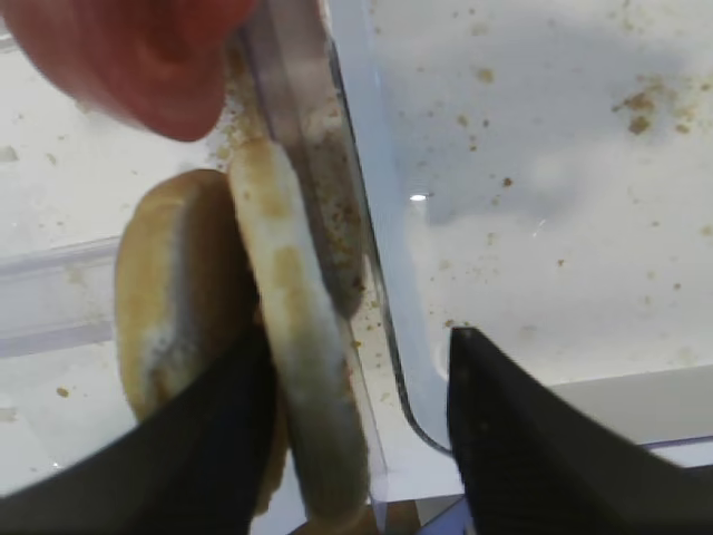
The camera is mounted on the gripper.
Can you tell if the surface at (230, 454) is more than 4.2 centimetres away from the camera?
Yes.
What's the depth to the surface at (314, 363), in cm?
10 centimetres.
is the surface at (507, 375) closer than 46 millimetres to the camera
No.
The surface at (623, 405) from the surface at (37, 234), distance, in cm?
21 centimetres.
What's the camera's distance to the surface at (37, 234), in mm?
189 millimetres.
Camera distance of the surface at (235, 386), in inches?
4 inches.
